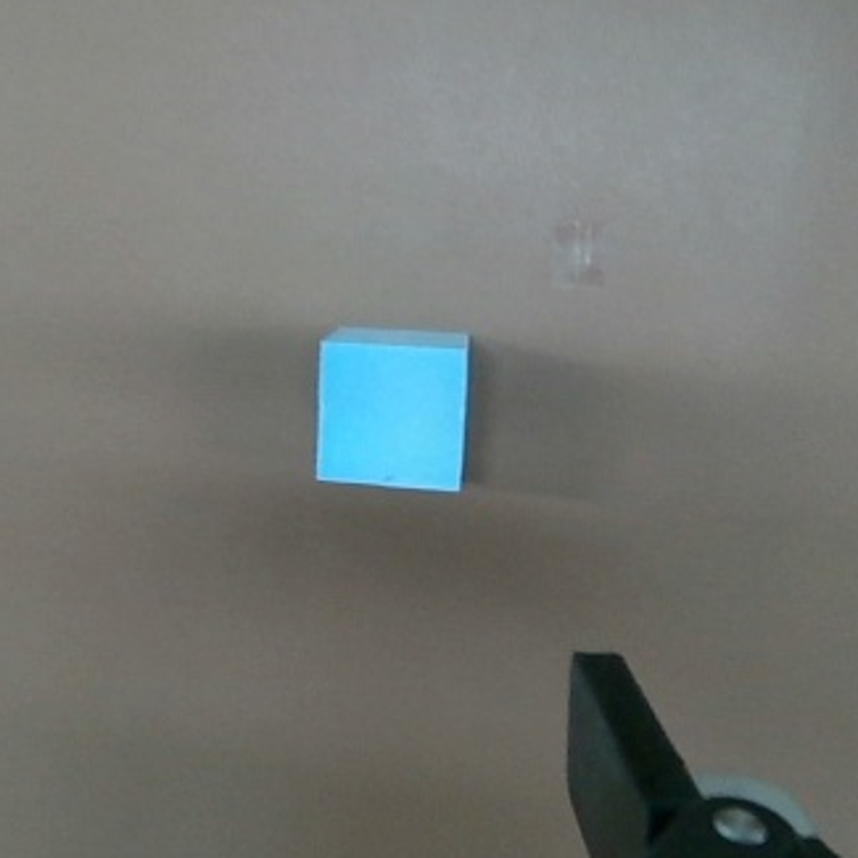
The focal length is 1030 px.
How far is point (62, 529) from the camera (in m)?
0.521
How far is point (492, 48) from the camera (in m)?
0.475
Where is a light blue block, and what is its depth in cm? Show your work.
Pixel: (394, 384)
Edge pixels: (389, 485), (396, 332)
Apparent size = sqrt((396 - 389)^2 + (485 - 332)^2) = 153 px
True size ≈ 6.7 cm
Depth = focal length * true size / apparent size = 1030 * 6.7 / 153 = 45.1 cm
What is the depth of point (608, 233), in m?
0.477
